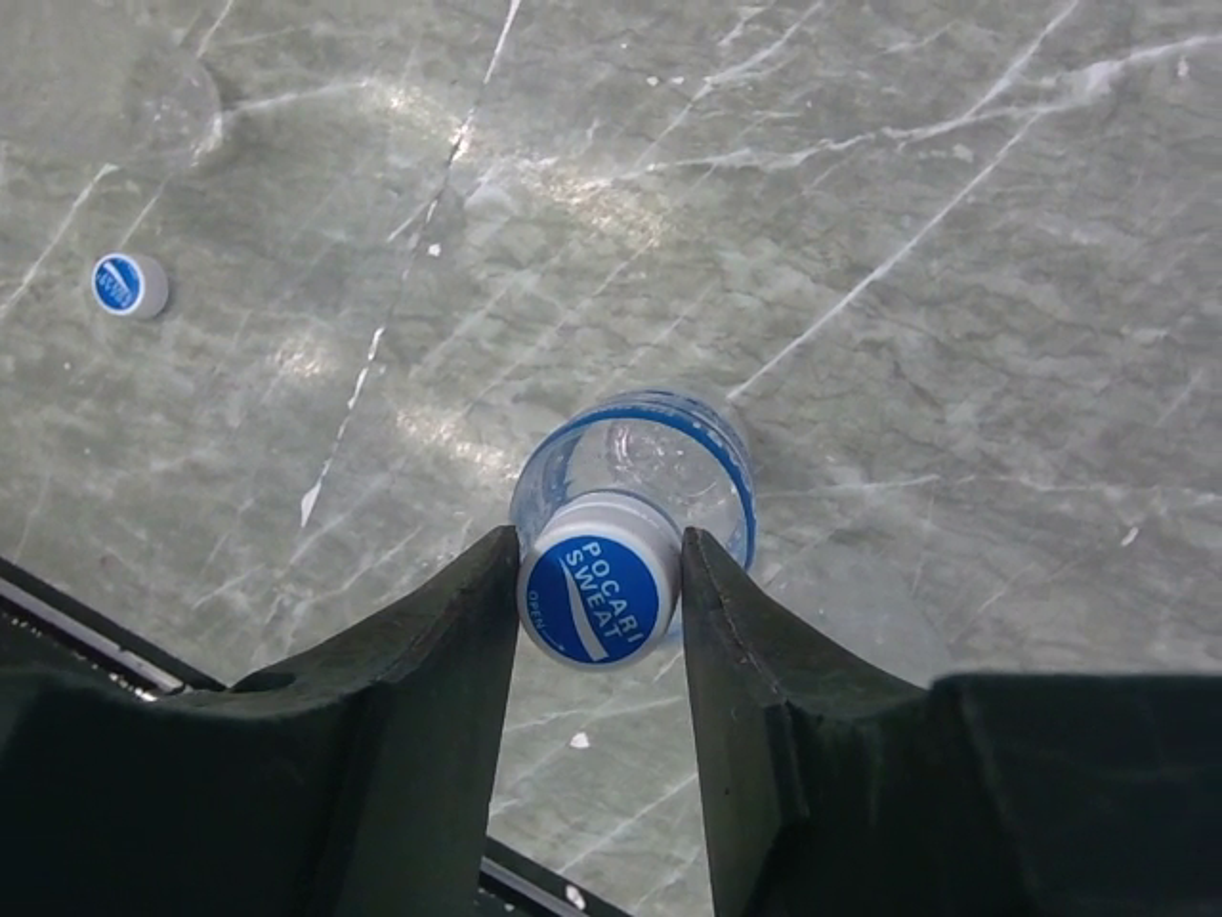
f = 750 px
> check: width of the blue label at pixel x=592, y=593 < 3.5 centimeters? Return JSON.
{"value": true}
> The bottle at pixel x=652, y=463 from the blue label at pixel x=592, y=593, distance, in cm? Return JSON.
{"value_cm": 4.5}
